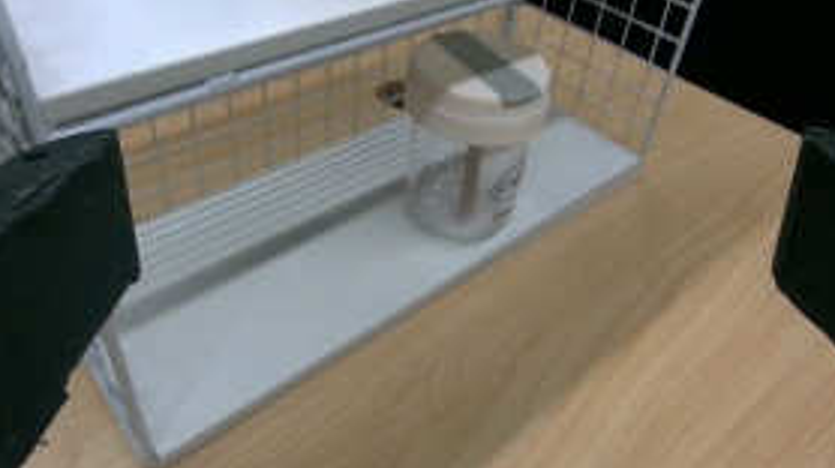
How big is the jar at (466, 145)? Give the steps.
Real size ~ 12.6 cm
Endpoints: (448, 236), (489, 33)
Size in the image = sqrt((489 - 448)**2 + (236 - 33)**2) = 207 px
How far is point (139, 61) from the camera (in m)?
0.201
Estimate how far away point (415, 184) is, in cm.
40.4
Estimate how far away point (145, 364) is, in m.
0.327
